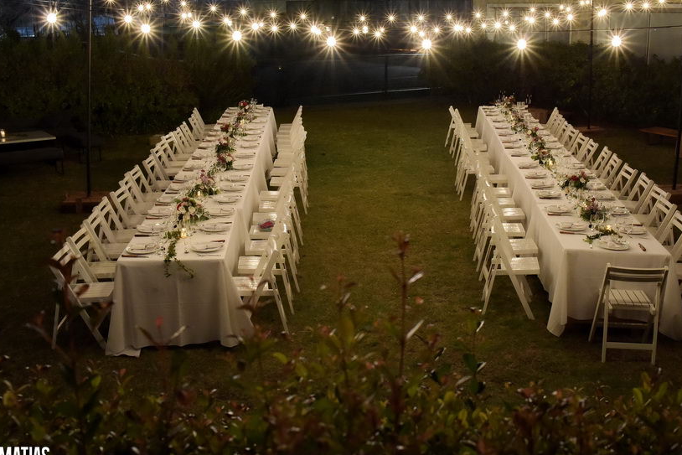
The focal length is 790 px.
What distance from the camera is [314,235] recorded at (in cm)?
980

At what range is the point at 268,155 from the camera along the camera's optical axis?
13.1m

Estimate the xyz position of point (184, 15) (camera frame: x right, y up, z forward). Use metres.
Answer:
(-2.83, 3.84, 14.39)

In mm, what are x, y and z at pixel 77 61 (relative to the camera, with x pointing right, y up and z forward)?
(-5430, 3422, 16453)

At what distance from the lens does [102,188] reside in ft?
41.3

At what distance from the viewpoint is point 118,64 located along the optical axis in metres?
16.8

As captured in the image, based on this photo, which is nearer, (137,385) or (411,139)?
(137,385)

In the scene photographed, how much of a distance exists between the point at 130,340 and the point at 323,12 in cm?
3073

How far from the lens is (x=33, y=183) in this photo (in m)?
12.9

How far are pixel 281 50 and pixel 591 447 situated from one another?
30.5 metres

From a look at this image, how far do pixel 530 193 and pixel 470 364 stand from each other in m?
6.34

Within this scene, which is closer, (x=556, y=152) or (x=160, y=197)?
(x=160, y=197)

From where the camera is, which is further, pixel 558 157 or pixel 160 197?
pixel 558 157

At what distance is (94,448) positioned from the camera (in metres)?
2.89

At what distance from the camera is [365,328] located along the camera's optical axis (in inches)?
113

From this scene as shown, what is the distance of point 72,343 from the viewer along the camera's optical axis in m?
2.64

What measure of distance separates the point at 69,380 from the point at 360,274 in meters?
5.91

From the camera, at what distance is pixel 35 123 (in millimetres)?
14862

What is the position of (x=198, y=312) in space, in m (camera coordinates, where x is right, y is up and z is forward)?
(-1.21, -0.72, 6.80)

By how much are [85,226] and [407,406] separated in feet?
17.4

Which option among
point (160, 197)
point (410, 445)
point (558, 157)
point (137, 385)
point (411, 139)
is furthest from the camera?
point (411, 139)

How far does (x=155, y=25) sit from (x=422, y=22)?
7.52 metres

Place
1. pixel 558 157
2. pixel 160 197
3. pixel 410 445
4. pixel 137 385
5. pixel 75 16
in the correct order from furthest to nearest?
pixel 75 16 → pixel 558 157 → pixel 160 197 → pixel 137 385 → pixel 410 445
